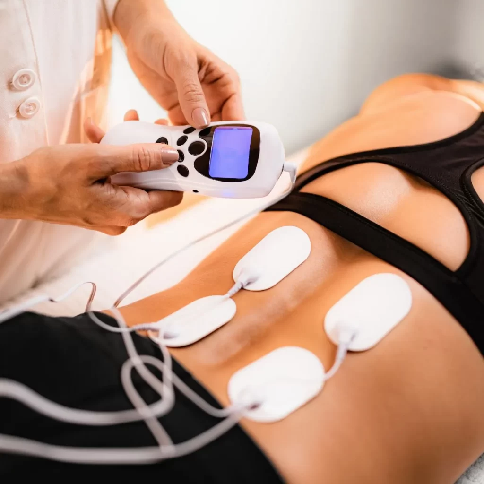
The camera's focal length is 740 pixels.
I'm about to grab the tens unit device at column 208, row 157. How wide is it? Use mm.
60 millimeters, roughly.
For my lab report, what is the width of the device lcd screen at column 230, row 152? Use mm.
Around 32 millimeters, I'd say.
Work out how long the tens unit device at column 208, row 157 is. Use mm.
Estimated 154 millimeters.
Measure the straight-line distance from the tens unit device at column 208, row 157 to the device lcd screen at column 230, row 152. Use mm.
Close to 19 millimeters.
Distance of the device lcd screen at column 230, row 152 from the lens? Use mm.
Maybe 623 millimeters.
